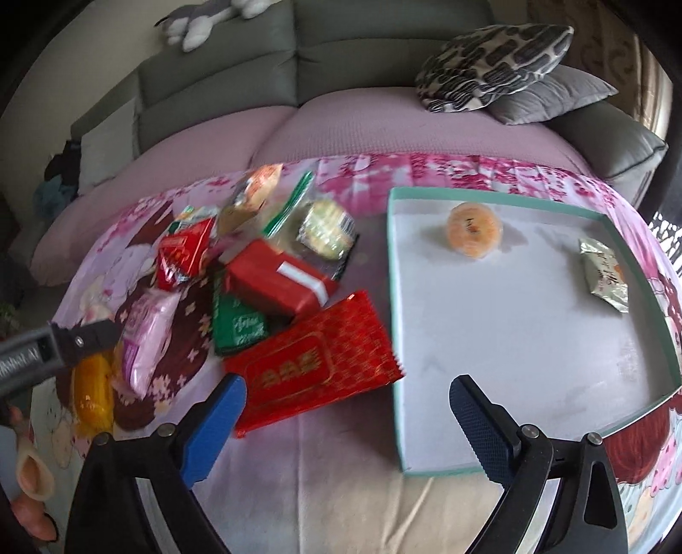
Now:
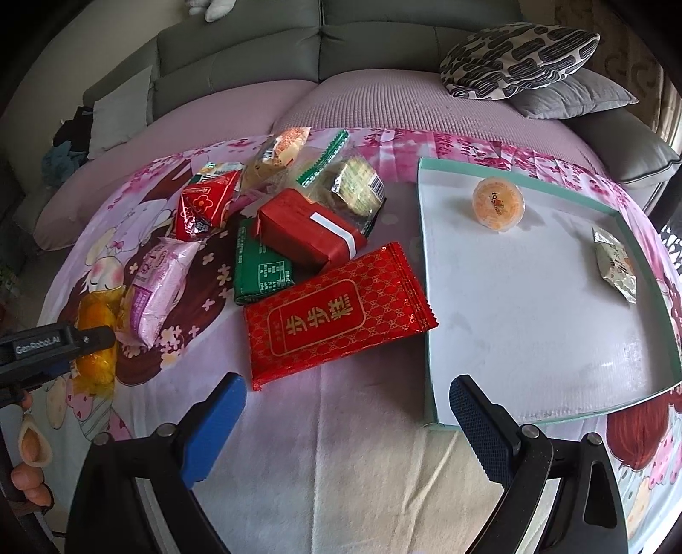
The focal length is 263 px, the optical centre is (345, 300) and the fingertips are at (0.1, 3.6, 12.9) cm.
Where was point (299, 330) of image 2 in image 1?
[273, 383]
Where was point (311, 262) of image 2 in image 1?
[282, 315]
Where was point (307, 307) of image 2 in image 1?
[279, 361]
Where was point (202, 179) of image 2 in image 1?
[179, 227]
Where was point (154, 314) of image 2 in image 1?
[144, 366]
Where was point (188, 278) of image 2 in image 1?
[173, 329]
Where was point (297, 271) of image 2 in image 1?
[271, 322]
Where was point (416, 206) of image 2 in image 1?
[385, 246]
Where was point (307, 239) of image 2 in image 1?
[274, 294]
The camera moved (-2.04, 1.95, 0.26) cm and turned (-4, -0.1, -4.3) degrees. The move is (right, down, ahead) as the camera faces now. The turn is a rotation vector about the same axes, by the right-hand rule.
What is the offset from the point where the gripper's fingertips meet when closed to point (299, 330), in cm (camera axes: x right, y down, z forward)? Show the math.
Match in image 1: (273, 383)
Lens distortion: too large to triangulate
Depth by eye ≈ 15.2 cm
Right of the camera = (x - centre x) · depth / focal length = (299 - 345) · 15.2 / 263 = -2.7 cm
Down from the camera = (y - centre y) · depth / focal length = (330 - 300) · 15.2 / 263 = 1.7 cm
From the fingertips = (right, down, depth) - fingertips = (-2.7, 1.7, 15.2) - (0.1, 3.6, 12.9) = (-2.8, -1.9, 2.3) cm
If I closed now, would that point be between the fingertips? no
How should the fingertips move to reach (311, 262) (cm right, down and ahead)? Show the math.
Match in image 1: (282, 315)
Lens distortion: small
Without the rotation = (282, 315) rotated by (4, 0.1, 4.3) degrees = (282, 292)
Shift in y = 292 - 262 = 30 px
Pixels from centre = 292 - 300 = -8 px
Depth = (focal length · move down - pixels from centre · move ahead) / shift = (263 · 1.95 - (-8) · 0.26) / 30 = (512.85 - (-2.08)) / 30 = 514.93 / 30 = 17.2 cm
Right of the camera = (x - centre x) · depth / focal length = (311 - 345) · 17.2 / 263 = -2.2 cm
Down from the camera = (y - centre y) · depth / focal length = (262 - 300) · 17.2 / 263 = -2.5 cm
From the fingertips = (right, down, depth) - fingertips = (-2.2, -2.5, 17.2) - (0.1, 3.6, 12.9) = (-2.3, -6.1, 4.3) cm
If I closed now, would that point be between the fingertips? no
